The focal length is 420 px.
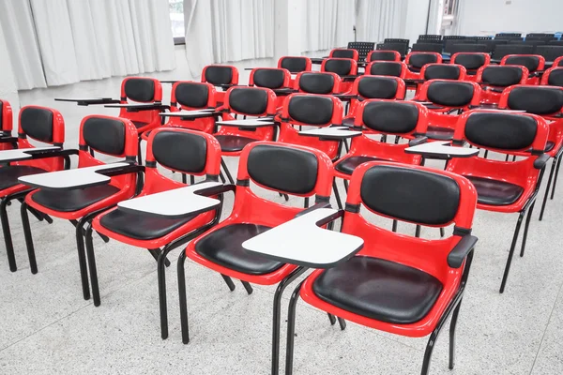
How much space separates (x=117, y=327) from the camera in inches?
76.1

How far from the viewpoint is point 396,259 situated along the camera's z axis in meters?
1.65

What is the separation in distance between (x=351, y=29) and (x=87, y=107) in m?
6.76

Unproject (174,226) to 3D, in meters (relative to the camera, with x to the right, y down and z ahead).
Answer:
(-0.47, 0.17, 1.86)

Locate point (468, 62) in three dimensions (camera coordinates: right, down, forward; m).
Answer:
(2.47, -1.65, 5.59)

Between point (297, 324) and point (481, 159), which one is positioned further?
point (481, 159)

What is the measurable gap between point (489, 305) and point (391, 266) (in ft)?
2.65

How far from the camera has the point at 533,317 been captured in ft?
6.47

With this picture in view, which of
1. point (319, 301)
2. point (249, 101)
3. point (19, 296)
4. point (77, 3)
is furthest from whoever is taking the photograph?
point (77, 3)

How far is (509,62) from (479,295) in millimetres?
4479

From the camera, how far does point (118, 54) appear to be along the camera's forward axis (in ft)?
16.2

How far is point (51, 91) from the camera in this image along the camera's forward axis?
4488 mm

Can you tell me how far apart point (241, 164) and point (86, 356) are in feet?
3.39

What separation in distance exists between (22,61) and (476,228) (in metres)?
4.27

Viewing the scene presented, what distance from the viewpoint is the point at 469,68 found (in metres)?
5.61

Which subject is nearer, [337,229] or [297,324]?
[297,324]

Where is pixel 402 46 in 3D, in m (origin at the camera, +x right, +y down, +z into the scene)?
(2.29, -2.68, 8.03)

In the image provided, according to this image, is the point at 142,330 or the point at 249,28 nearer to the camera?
the point at 142,330

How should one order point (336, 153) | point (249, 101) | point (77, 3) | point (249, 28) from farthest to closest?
point (249, 28), point (77, 3), point (249, 101), point (336, 153)

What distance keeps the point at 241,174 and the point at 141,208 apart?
54cm

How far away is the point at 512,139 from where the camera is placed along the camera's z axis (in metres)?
2.32

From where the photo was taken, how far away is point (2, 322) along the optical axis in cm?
198

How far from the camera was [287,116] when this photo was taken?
318 centimetres
